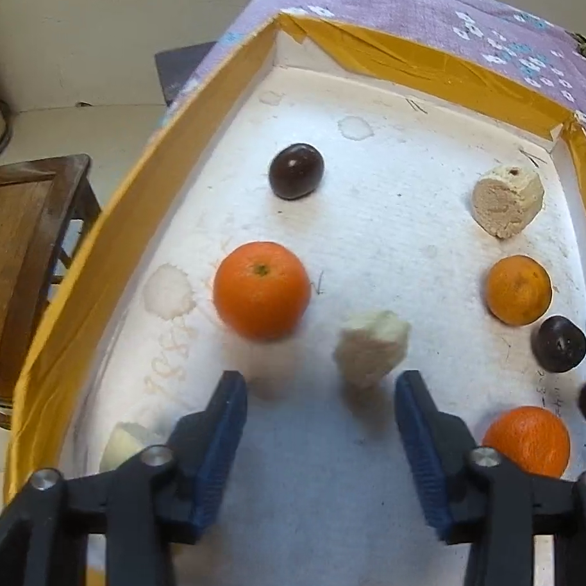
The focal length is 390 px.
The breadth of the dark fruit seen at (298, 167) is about 1.1 inches.
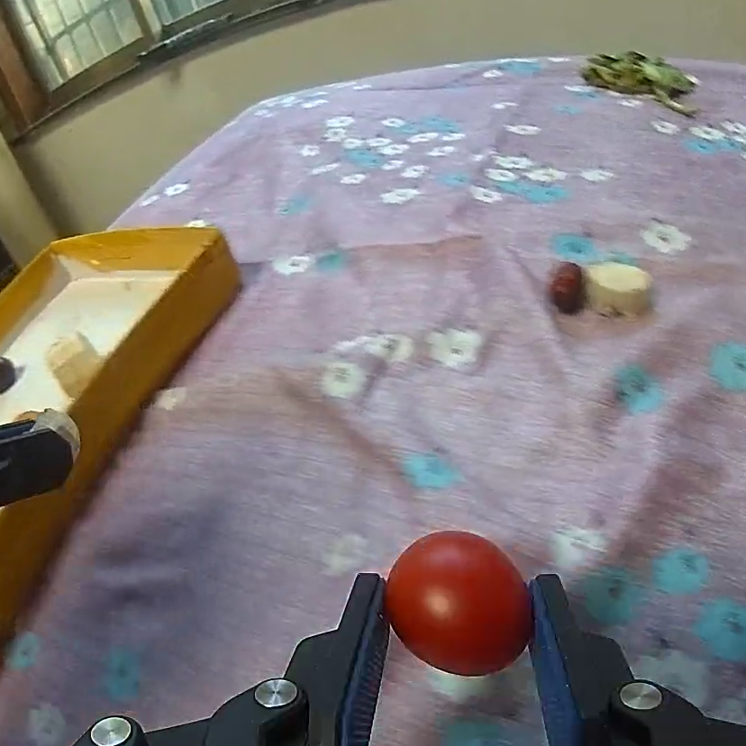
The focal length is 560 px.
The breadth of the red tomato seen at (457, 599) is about 1.1 inches.
